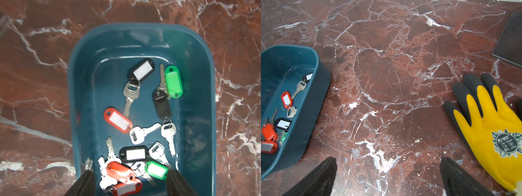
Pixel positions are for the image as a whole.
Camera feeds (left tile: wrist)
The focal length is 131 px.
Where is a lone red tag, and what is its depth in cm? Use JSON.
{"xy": [118, 122], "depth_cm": 20.1}
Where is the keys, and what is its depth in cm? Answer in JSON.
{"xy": [134, 154], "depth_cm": 20.8}
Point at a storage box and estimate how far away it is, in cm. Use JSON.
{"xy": [196, 99], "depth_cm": 18.2}
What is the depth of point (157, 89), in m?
0.21
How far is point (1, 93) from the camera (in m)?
0.18
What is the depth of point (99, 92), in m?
0.20
